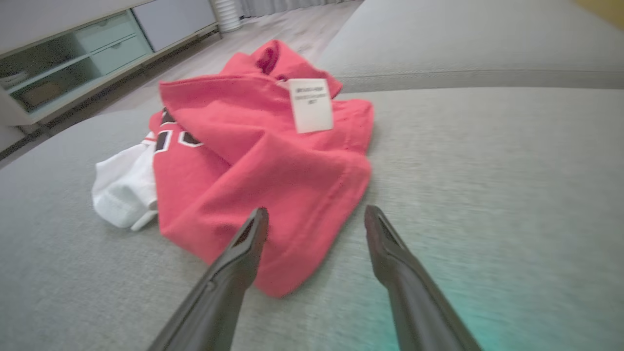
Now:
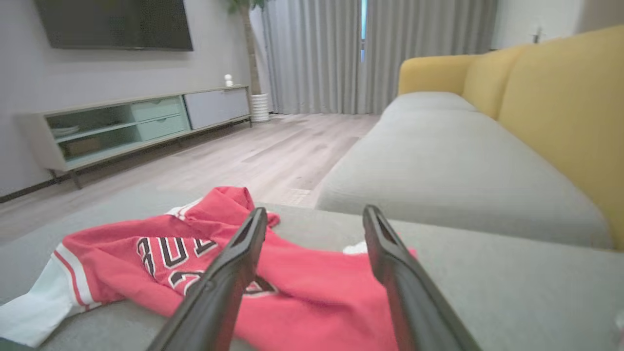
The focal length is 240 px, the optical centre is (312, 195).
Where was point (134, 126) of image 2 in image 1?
[88, 59]
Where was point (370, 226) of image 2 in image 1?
on the gripper
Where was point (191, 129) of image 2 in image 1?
[153, 52]
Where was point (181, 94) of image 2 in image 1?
[129, 8]
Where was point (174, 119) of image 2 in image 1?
[130, 42]
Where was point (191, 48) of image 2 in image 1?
out of view
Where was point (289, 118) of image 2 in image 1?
[264, 20]
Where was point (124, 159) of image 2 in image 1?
[92, 101]
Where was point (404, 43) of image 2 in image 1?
out of view
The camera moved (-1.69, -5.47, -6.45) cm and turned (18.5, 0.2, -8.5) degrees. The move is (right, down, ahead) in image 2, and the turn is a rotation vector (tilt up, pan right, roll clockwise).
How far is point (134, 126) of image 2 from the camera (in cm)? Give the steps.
Match in image 1: (88, 59)
Lens distortion: too large to triangulate
Depth by eye ≈ 182.3 cm
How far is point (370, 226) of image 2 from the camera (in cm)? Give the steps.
Match in image 1: it moves with the camera, so can't triangulate
Depth by eye ≈ 9.7 cm
